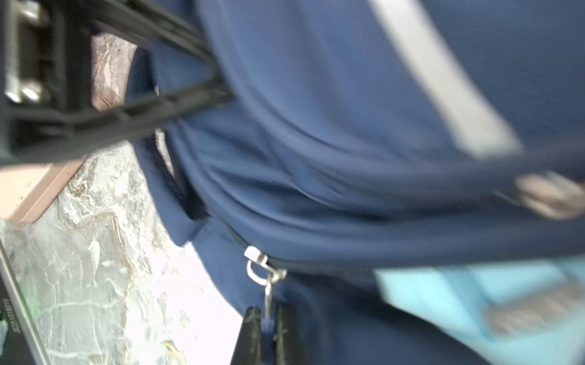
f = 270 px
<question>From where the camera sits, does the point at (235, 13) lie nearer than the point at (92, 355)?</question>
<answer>Yes.</answer>
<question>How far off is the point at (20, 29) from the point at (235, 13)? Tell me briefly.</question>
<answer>My estimate is 6.0 cm.</answer>
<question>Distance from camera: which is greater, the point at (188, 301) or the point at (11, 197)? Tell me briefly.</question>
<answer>That's the point at (11, 197).</answer>
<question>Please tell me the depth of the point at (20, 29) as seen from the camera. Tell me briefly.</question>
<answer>6.4 cm or so.</answer>
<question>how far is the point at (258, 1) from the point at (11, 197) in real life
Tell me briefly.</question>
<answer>About 37.1 cm, straight-line.</answer>
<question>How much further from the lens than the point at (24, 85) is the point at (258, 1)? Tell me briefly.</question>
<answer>It's 2.0 cm farther away.</answer>
